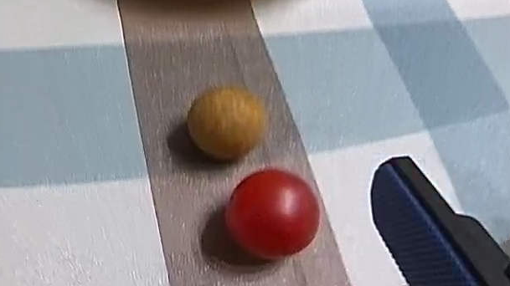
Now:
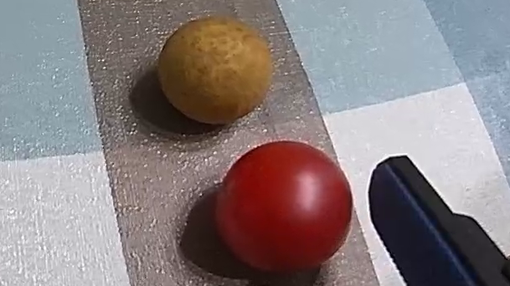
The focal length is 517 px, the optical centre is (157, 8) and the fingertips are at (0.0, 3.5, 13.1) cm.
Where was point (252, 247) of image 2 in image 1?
[249, 241]
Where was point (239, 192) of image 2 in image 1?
[239, 204]
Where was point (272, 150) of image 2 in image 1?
[264, 175]
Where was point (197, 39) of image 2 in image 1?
[213, 100]
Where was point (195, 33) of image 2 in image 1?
[212, 96]
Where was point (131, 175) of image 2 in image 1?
[167, 193]
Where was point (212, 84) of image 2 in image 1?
[223, 132]
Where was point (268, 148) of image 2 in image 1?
[261, 174]
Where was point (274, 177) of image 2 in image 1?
[263, 193]
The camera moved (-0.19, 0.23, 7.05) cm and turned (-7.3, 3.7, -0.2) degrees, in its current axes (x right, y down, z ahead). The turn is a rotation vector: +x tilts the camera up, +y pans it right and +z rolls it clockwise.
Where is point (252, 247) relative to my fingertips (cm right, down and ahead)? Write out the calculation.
Match in image 1: (249, 241)
Lens distortion: noticeable, but triangulation still works here
With the camera's turn undone = (249, 241) rotated by (7.3, -3.7, 0.2) degrees = (211, 164)
Disparity in y = 164 - 247 = -83 px
Pixels from centre = 164 - 8 = 156 px
Depth = (focal length * move down - pixels from centre * move ahead) / disparity = (517 * 0.23 - 156 * 7.05) / (-83) = (118.91 - 1099.8) / (-83) = -980.89 / (-83) = 11.8 cm
Right of the camera ≈ 2.4 cm
Down from the camera ≈ 6.0 cm
From the fingertips = (right, down, depth) - fingertips = (2.4, 6.0, 11.8) - (0.0, 3.5, 13.1) = (2.4, 2.5, -1.3) cm
Would closing now pinch that exact spot? no
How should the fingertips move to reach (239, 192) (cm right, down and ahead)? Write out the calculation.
Match in image 1: (239, 204)
Lens distortion: too large to triangulate
Depth ≈ 12.3 cm
Right of the camera ≈ 2.1 cm
Down from the camera ≈ 4.7 cm
From the fingertips = (right, down, depth) - fingertips = (2.1, 4.7, 12.3) - (0.0, 3.5, 13.1) = (2.1, 1.2, -0.8) cm
Would closing now pinch that exact spot? maybe
